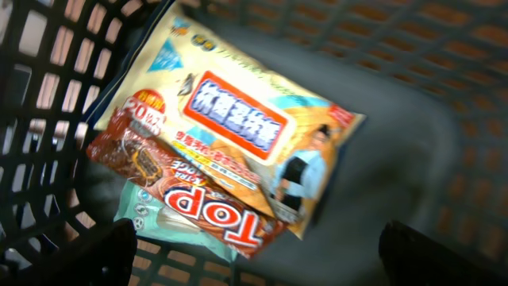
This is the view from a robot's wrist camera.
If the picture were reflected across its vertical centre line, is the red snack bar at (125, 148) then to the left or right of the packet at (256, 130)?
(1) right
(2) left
1
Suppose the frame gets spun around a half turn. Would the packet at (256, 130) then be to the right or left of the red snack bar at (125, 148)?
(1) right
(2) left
2
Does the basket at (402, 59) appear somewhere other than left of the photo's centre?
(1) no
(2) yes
2
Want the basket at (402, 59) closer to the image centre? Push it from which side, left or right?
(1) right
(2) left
1
